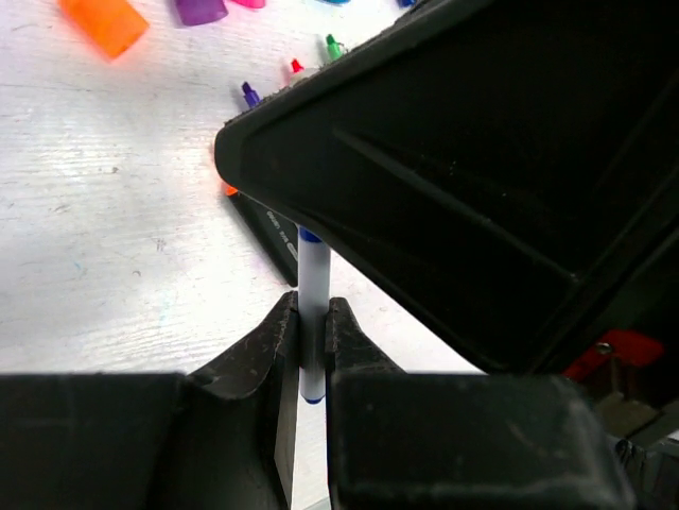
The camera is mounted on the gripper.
Taking depth into account, what's the distance between the spot at pixel (35, 434) and the spot at pixel (36, 50)? In centimetres, please.

22.8

How far from the camera would you say the spot at pixel (35, 434) is? In centimetres, please.

3.2

Judging by depth only, is the spot at pixel (547, 464) nearer to the viewer than the spot at pixel (253, 320)?

yep

So how far away from us is the spot at pixel (313, 251) in this picture? In centimetres, please.

11.3

distance camera the spot at pixel (278, 281)
In centimetres, please.

27.5

Depth-wise, which is further back, the spot at pixel (469, 114) or the spot at pixel (36, 50)?

spot at pixel (36, 50)

distance the spot at pixel (278, 281) and the spot at pixel (547, 464)
In centimetres, please.

25.0

